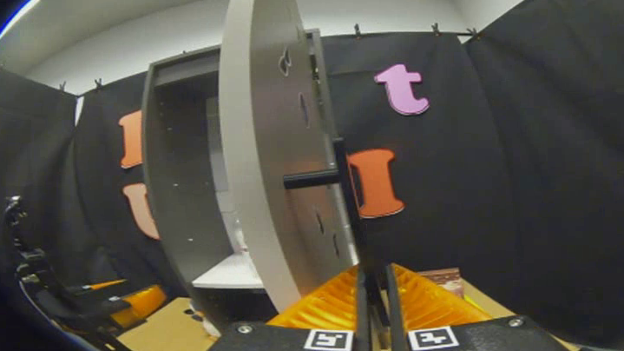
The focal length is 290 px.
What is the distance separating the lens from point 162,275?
2.937 ft

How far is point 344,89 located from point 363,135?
0.608 ft

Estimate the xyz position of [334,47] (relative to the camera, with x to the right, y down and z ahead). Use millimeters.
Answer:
(63, -520, 896)

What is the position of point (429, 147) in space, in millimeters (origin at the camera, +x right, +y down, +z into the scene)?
(373, -102, 822)

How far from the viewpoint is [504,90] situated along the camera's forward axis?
758 mm

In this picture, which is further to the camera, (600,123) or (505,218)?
(505,218)

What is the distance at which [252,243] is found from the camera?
4.40 inches

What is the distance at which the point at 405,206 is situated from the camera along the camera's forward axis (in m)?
0.812

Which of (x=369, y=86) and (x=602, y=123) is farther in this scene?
(x=369, y=86)

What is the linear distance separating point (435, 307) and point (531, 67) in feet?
3.217

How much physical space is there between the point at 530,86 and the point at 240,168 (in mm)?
973

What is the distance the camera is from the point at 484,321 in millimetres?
61

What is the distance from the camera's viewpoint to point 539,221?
0.688 meters

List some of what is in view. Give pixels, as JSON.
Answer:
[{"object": "door handle", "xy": [354, 215]}]

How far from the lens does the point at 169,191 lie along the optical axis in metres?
0.587

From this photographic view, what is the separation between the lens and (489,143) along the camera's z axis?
0.811m

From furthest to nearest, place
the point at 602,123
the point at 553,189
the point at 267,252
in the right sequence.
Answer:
the point at 553,189
the point at 602,123
the point at 267,252

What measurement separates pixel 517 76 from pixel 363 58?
56.0 centimetres
